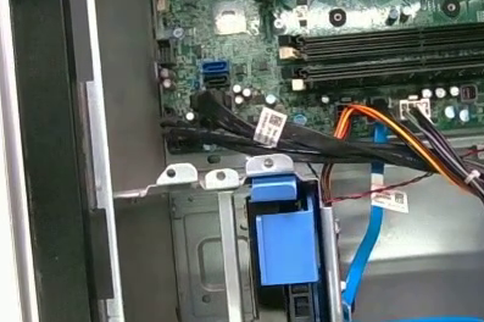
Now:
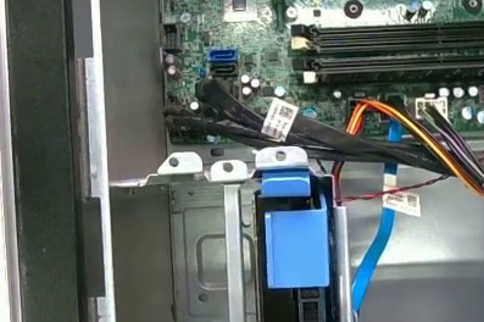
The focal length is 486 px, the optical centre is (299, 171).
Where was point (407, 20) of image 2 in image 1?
[389, 25]
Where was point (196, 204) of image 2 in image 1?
[196, 209]
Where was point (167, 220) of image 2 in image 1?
[169, 226]
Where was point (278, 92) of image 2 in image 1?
[269, 99]
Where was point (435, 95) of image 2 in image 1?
[418, 97]
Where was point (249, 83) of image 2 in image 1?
[241, 92]
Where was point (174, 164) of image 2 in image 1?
[172, 174]
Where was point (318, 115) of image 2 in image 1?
[308, 120]
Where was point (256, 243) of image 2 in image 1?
[249, 244]
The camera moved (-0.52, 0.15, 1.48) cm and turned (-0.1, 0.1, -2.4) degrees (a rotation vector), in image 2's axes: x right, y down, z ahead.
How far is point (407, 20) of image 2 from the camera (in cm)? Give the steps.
In image 1: (389, 25)
Lens distortion: small
Without the rotation = (389, 25) rotated by (0.1, -0.1, 2.4) degrees = (394, 28)
Shift in x = 394 - 407 = -13 px
Pixels from centre = 394 - 299 = 95 px
Depth = (focal length * move right - pixels from centre * move ahead) / shift = (486 * (-0.52) - 95 * 1.48) / (-13) = (-252.72 - 140.6) / (-13) = -393.32 / (-13) = 30.3 cm
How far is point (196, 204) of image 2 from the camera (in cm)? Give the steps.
In image 1: (196, 209)
Lens distortion: small
Without the rotation = (196, 209) rotated by (0.1, -0.1, 2.4) degrees = (194, 204)
Shift in x = 194 - 196 = -2 px, too small to triangulate
Depth ≈ 31.7 cm
